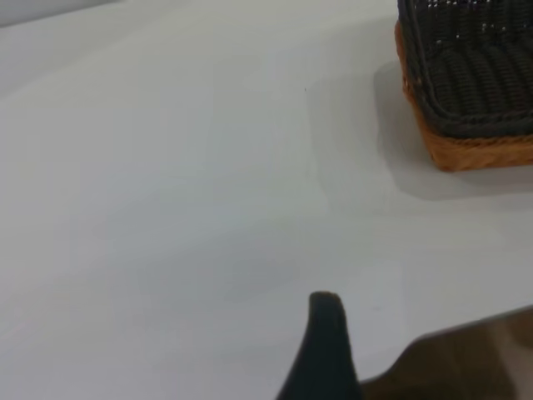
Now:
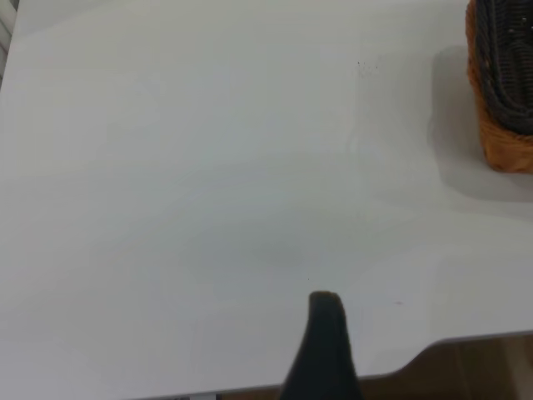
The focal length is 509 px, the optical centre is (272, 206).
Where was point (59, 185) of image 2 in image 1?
[38, 248]
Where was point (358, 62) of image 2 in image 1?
[305, 89]
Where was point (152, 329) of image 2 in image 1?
[150, 372]
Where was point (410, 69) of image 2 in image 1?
[353, 89]
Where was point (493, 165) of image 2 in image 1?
[441, 167]
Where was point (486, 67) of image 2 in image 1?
[419, 83]
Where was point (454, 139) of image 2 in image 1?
[402, 148]
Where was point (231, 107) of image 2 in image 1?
[193, 148]
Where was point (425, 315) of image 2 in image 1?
[402, 315]
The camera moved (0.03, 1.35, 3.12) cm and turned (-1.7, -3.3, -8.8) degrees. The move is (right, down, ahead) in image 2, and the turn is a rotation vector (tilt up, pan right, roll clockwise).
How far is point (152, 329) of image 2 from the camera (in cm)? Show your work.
In image 1: (150, 372)
Lens distortion: small
Without the rotation = (150, 372) rotated by (1.7, 3.3, 8.8) degrees = (159, 336)
Shift in x = 159 - 152 = 7 px, too small to triangulate
Estimated depth ≈ 47.3 cm
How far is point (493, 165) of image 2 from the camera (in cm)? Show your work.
In image 1: (441, 167)
Lens distortion: small
Without the rotation = (441, 167) rotated by (1.7, 3.3, 8.8) degrees = (480, 180)
Shift in y = 180 - 165 = 15 px
Pixels from centre = 180 - 206 = -26 px
Depth = (focal length · move down - pixels from centre · move ahead) / shift = (509 · 1.35 - (-26) · 3.12) / 15 = (687.15 - (-81.12)) / 15 = 768.27 / 15 = 51.2 cm
